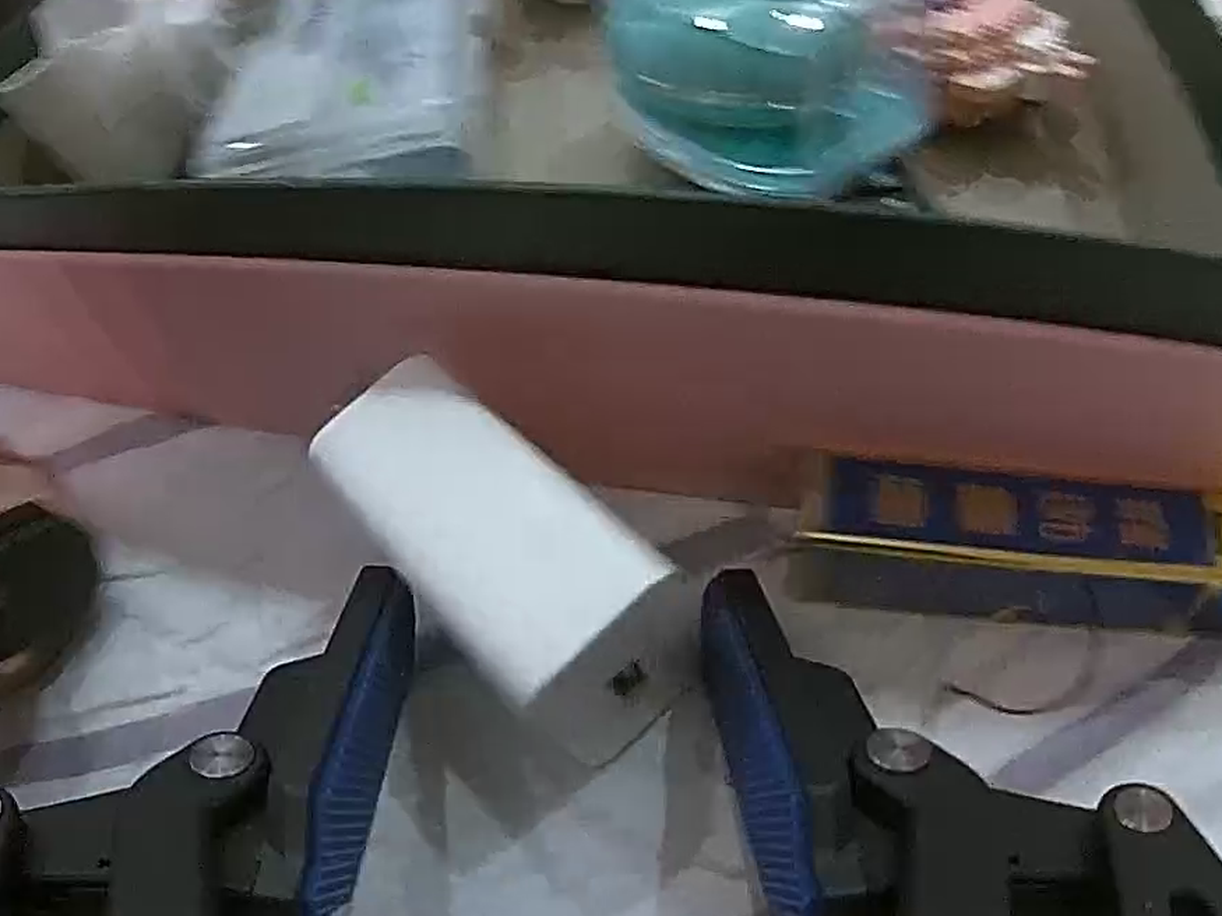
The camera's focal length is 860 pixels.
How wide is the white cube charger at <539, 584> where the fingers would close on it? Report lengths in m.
0.022 m
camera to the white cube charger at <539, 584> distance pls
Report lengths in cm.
8.9 cm
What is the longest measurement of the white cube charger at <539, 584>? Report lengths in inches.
2.3 in
